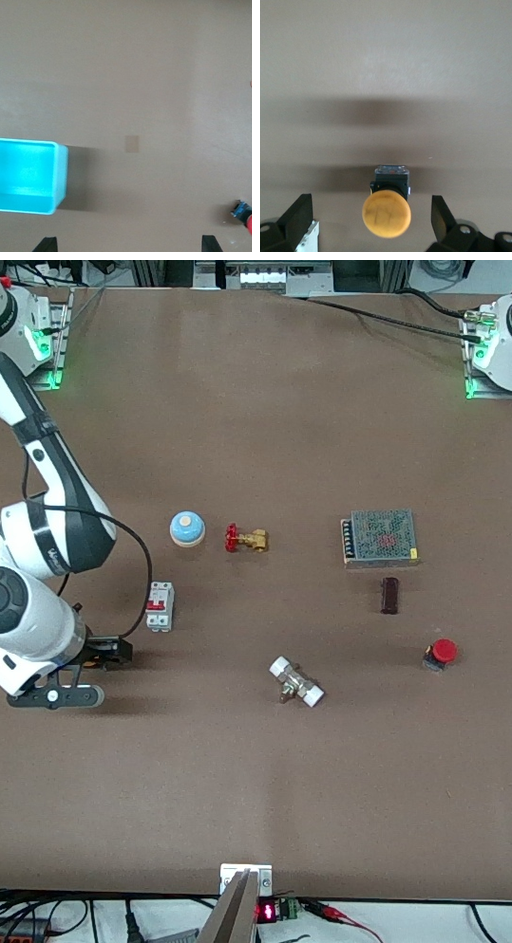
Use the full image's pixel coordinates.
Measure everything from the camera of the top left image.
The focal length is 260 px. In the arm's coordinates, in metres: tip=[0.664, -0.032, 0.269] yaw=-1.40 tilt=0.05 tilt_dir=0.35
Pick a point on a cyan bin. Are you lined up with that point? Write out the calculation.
Cyan bin: pixel (7, 174)
Where the gripper would land: (142, 176)
Error right in the image ≈ -0.238 m
Error up in the image ≈ 0.007 m
Image right, in the arm's axes = (cos(yaw), sin(yaw)) = (cos(-1.40), sin(-1.40)) = (0.170, -0.985)
Image up, in the arm's axes = (-sin(yaw), cos(yaw)) = (0.985, 0.170)
Move = error right · image right + error up · image up = -0.238 · (0.170, -0.985) + 0.007 · (0.985, 0.170) = (-0.034, 0.236) m
Target = tip + move = (0.664, -0.032) + (-0.034, 0.236) = (0.630, 0.204) m
Distance to move = √((-0.034)² + 0.236²) = 0.238 m
Lined up (within 0.02 m)? 0.238 ≥ 0.02, so no
